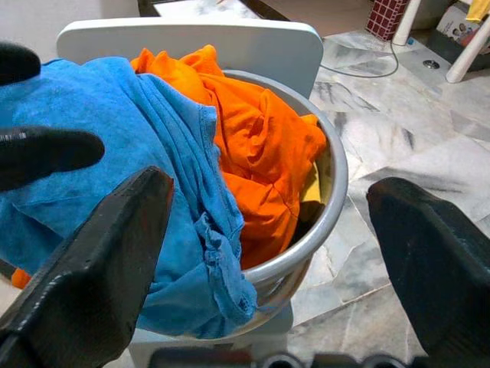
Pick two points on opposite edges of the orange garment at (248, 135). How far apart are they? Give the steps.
True span ≈ 23.0 cm
Opposite edges: (201, 49), (296, 223)
Span in pixels = √((296 - 201)² + (223 - 49)²) = 198 px
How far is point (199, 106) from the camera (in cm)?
28.6
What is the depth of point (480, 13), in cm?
130.6
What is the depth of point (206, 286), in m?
0.215
